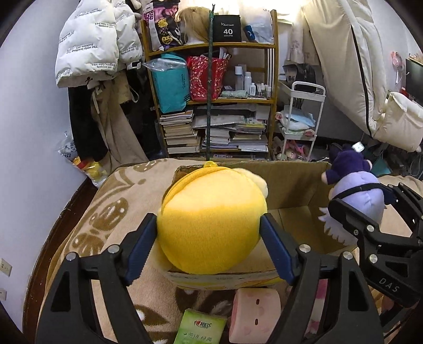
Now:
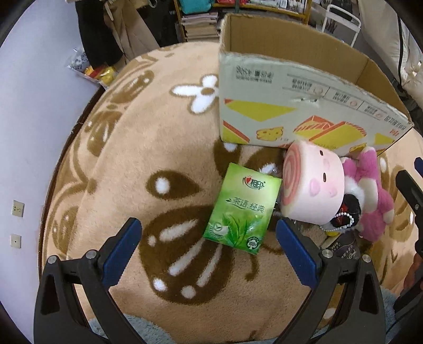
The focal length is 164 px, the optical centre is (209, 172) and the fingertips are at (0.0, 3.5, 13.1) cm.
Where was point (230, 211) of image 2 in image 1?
[186, 340]
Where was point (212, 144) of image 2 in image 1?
[174, 289]
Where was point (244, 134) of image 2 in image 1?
[196, 287]
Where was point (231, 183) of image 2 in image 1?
[186, 323]
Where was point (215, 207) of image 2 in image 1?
[177, 336]
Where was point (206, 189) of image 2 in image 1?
[171, 322]
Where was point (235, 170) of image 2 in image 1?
[189, 314]
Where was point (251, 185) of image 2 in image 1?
[201, 326]
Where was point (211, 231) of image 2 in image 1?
out of view
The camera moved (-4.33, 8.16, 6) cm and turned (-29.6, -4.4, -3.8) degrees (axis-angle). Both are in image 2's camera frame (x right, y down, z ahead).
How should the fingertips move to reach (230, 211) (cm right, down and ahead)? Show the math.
In image 1: (186, 340)
Lens distortion: too large to triangulate
Estimated depth ≈ 13.6 cm
Right of the camera = (x − centre x) × depth ÷ focal length = (230 − 209) × 13.6 ÷ 164 = 1.7 cm
Down from the camera = (y − centre y) × depth ÷ focal length = (211 − 172) × 13.6 ÷ 164 = 3.2 cm
Offset = (right, down, depth) − fingertips = (1.7, 3.2, 13.6) − (0.0, 3.5, 13.1) = (1.7, -0.3, 0.5) cm
Would closing now pinch that exact spot? maybe
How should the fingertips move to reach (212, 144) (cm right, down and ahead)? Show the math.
In image 1: (174, 289)
Lens distortion: too large to triangulate
Estimated depth ≈ 18.6 cm
Right of the camera = (x − centre x) × depth ÷ focal length = (212 − 209) × 18.6 ÷ 164 = 0.3 cm
Down from the camera = (y − centre y) × depth ÷ focal length = (144 − 172) × 18.6 ÷ 164 = -3.2 cm
Offset = (right, down, depth) − fingertips = (0.3, -3.2, 18.6) − (0.0, 3.5, 13.1) = (0.3, -6.7, 5.5) cm
Would closing now pinch that exact spot? no
